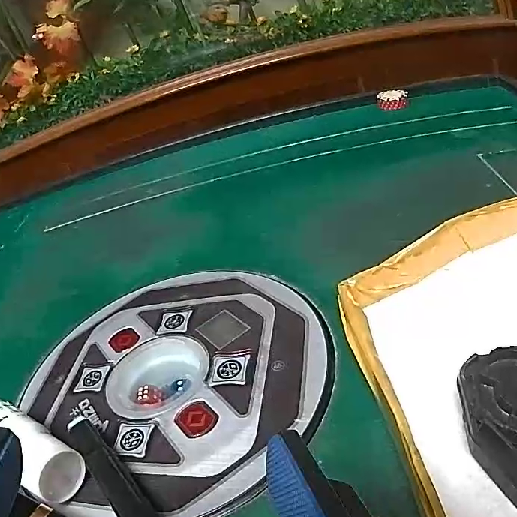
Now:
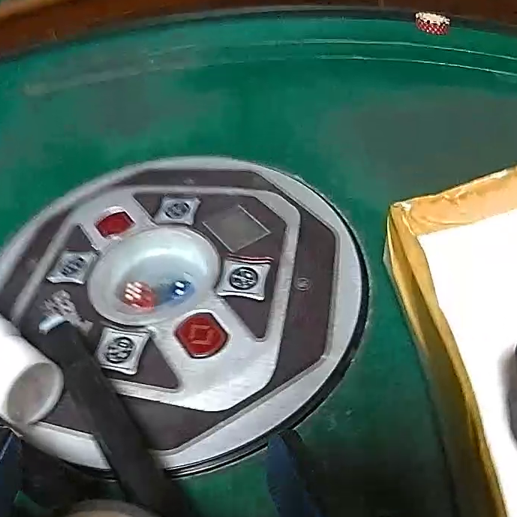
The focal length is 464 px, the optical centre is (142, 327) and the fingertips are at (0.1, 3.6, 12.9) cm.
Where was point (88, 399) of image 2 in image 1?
[106, 477]
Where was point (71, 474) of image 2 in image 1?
out of view
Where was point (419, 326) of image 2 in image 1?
[369, 380]
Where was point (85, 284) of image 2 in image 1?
[102, 391]
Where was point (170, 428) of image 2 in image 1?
[173, 494]
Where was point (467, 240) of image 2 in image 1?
[410, 300]
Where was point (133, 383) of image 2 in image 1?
[143, 464]
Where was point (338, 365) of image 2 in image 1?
[309, 425]
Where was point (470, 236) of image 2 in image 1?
[413, 295]
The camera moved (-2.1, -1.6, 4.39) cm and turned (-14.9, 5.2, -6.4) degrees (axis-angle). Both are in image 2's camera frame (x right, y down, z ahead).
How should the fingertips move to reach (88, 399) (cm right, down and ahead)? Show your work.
Same point in image 1: (106, 477)
Lens distortion: too large to triangulate
Depth by eye ≈ 17.3 cm
Right of the camera = (x - centre x) * depth / focal length = (88 - 142) * 17.3 / 464 = -2.0 cm
Down from the camera = (y - centre y) * depth / focal length = (399 - 327) * 17.3 / 464 = 2.7 cm
Offset = (right, down, depth) - fingertips = (-2.0, 2.7, 17.3) - (0.1, 3.6, 12.9) = (-2.1, -0.9, 4.4) cm
If I closed now, would that point be between the fingertips? no
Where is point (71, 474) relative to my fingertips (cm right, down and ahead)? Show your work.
Same point in image 1: out of view, so can't triangulate
Depth by eye ≈ 16.0 cm
Right of the camera ≈ -2.5 cm
Down from the camera ≈ 5.3 cm
Offset = (right, down, depth) - fingertips = (-2.5, 5.3, 16.0) - (0.1, 3.6, 12.9) = (-2.6, 1.7, 3.1) cm
If I closed now, would that point be between the fingertips? no
